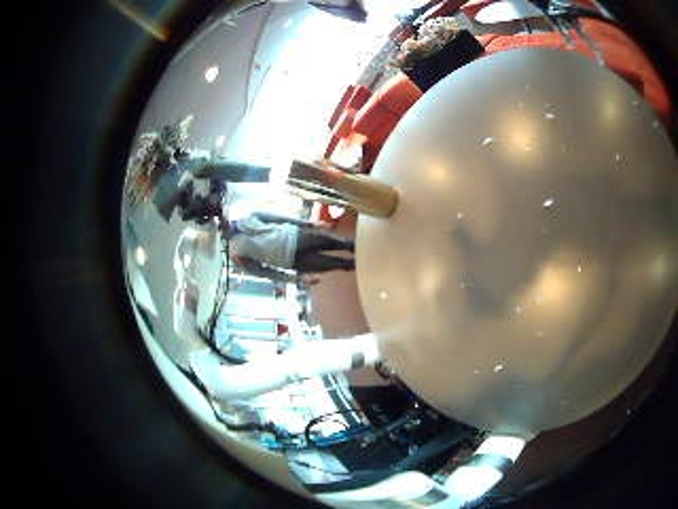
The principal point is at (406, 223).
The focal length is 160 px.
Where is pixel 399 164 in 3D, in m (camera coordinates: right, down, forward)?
(-0.023, -0.178, 0.456)

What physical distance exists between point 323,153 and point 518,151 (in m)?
4.344

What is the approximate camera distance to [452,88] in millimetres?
350

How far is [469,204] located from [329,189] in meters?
0.286

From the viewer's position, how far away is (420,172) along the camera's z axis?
0.383 meters

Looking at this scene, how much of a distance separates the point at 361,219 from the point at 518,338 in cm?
55.1

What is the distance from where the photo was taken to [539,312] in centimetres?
15.8

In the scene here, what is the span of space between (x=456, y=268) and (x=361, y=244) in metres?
0.363

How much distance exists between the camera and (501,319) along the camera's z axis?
194 mm

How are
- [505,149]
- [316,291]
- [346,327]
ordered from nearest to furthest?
[505,149] → [346,327] → [316,291]

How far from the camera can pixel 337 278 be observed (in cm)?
229.5

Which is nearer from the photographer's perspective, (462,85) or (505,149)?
(505,149)

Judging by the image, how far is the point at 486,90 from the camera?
0.270 meters

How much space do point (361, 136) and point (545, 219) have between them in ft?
6.816

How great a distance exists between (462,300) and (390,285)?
0.651 feet

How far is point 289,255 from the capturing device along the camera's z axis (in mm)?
1005

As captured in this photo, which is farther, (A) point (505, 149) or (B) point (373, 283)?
(B) point (373, 283)

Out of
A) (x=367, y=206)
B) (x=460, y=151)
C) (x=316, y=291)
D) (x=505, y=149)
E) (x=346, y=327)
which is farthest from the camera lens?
(x=316, y=291)

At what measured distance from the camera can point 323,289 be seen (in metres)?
2.780

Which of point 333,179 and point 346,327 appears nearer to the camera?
point 333,179

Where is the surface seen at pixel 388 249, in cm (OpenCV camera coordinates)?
(-4.9, 6.7, 42.3)

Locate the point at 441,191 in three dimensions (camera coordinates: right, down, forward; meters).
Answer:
(0.073, -0.068, 0.325)

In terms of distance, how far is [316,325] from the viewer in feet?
9.287
